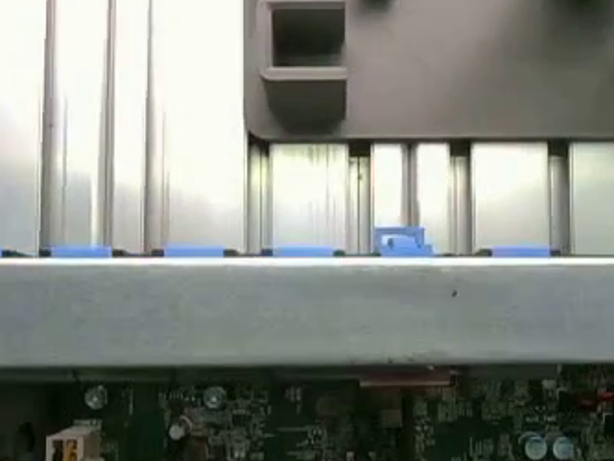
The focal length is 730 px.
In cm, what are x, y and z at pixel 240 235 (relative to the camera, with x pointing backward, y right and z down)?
(-29.0, -2.6, 0.2)

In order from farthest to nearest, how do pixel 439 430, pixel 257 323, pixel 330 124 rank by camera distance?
pixel 330 124, pixel 439 430, pixel 257 323

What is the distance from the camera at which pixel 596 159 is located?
0.29 metres

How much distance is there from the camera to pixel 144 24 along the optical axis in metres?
0.30

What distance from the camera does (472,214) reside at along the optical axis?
0.29 meters

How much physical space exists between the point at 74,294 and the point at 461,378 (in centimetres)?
17.6

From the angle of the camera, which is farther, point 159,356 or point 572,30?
point 572,30

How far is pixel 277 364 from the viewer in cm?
11.3

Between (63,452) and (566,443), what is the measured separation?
0.559ft

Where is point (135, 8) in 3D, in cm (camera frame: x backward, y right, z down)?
(-30.6, -6.8, -8.9)

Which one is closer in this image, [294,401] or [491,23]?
[294,401]

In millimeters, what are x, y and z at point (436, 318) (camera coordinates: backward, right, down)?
(-112, 20, 14)

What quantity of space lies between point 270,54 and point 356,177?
6.2 cm

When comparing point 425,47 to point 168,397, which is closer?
point 168,397

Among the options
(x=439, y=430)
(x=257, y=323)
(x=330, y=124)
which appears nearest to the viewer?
(x=257, y=323)

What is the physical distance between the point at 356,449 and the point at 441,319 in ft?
0.52

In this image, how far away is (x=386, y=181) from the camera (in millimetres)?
291

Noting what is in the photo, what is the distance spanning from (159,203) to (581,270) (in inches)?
8.20

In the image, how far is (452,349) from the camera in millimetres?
112

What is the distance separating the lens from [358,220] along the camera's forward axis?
29.1 centimetres

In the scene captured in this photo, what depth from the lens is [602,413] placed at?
0.832 ft

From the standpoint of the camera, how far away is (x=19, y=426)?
0.24 metres
